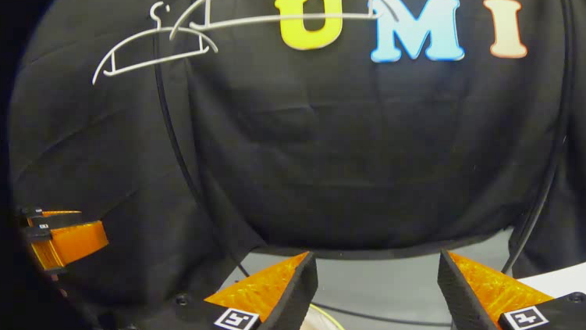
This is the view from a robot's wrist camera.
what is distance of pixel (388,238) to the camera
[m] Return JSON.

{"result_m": 1.209}

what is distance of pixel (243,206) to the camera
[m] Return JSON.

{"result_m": 1.317}

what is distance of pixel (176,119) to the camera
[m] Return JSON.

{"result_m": 1.162}

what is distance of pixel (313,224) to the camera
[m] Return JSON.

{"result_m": 1.262}

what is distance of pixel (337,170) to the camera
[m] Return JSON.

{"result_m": 1.068}

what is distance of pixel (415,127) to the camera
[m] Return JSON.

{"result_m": 0.871}

